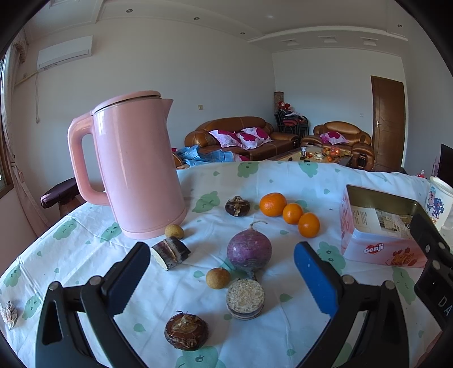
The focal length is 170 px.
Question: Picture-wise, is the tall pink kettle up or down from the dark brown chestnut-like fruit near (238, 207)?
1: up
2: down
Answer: 1: up

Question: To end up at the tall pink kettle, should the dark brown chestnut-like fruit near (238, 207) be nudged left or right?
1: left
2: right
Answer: 1: left

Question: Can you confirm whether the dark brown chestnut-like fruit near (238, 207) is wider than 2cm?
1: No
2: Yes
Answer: 2: Yes

